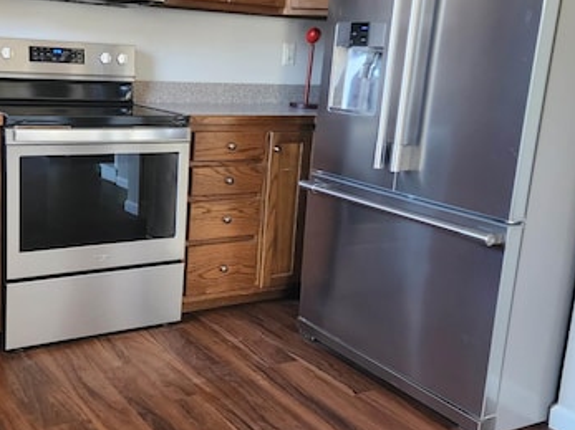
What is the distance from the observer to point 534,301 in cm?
229

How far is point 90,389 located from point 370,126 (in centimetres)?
132

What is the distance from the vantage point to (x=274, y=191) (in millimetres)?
3097

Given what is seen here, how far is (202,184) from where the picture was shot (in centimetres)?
288

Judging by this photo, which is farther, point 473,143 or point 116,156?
point 116,156

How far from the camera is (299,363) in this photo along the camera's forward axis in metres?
2.70

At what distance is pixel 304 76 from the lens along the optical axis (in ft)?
12.1

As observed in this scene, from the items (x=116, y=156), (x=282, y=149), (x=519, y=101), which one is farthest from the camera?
(x=282, y=149)

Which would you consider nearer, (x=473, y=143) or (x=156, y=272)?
(x=473, y=143)

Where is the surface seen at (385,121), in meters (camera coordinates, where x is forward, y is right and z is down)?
(2.38, 0.32, -0.31)

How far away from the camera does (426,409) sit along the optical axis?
96.9 inches

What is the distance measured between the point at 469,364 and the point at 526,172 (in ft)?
2.03

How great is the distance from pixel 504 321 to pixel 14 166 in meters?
1.67

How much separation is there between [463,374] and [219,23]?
196 centimetres

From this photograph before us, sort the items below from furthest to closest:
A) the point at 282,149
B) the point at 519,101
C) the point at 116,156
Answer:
the point at 282,149 > the point at 116,156 > the point at 519,101

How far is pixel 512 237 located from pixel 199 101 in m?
1.70

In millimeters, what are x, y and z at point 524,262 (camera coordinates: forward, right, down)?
(2217, 700, 138)

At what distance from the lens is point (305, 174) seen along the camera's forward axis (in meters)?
3.20

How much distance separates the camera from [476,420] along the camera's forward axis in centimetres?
228

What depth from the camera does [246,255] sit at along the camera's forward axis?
310 cm

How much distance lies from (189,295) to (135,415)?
84 cm

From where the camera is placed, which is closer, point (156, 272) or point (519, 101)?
point (519, 101)

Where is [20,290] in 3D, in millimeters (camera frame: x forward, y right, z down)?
(2466, -972, 277)
